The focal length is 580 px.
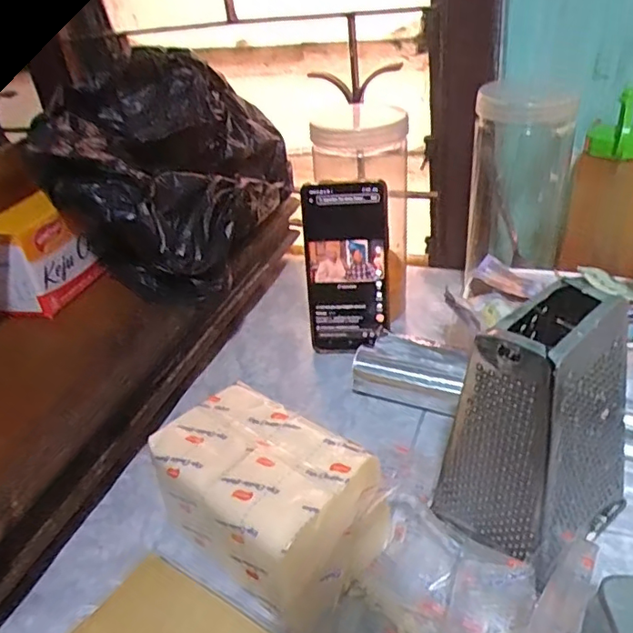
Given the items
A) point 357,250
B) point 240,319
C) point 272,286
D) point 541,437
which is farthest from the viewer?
point 272,286

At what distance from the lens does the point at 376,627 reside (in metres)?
0.34

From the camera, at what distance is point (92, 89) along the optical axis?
1.738 feet

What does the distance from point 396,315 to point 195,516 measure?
31.9cm

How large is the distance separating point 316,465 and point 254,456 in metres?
0.04

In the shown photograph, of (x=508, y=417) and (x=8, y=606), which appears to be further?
(x=8, y=606)

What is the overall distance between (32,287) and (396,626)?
407 mm

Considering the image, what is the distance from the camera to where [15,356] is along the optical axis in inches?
20.69

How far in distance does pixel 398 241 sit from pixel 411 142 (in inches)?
7.65

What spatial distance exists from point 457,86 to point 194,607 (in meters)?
0.54

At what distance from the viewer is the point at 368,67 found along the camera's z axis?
66.3 centimetres

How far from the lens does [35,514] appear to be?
37.2cm

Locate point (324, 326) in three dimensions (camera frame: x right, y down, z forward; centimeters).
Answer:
(0.8, 1.0, 56.2)

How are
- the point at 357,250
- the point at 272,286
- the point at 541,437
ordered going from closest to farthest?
the point at 541,437, the point at 357,250, the point at 272,286

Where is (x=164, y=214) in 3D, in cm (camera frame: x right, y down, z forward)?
(-13.0, -8.8, 49.2)

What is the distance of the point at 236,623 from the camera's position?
0.33 meters

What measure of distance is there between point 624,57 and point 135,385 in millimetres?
520

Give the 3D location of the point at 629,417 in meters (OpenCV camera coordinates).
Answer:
(0.227, 0.073, 0.417)

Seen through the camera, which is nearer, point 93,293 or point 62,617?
point 62,617

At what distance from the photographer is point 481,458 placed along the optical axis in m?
0.34

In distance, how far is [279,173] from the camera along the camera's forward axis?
66.2cm

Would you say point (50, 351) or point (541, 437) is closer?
point (541, 437)

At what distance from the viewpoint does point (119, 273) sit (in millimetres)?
554
